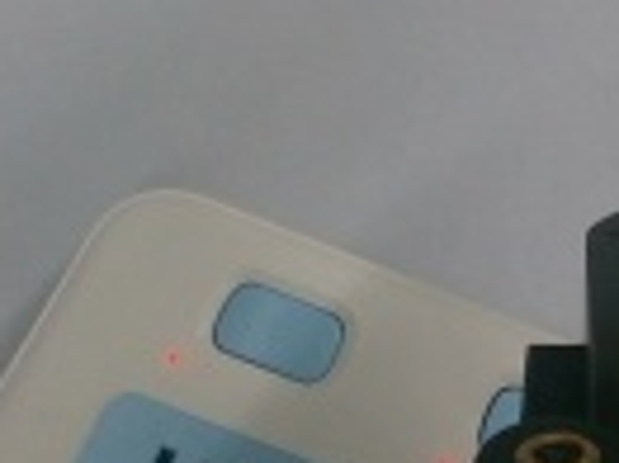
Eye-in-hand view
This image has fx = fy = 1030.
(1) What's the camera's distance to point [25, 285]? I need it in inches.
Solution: 7.8
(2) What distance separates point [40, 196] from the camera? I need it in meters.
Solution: 0.203
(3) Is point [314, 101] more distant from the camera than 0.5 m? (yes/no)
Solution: no
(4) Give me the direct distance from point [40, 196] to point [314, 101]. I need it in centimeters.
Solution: 5.2
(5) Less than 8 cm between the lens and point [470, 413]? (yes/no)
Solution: no
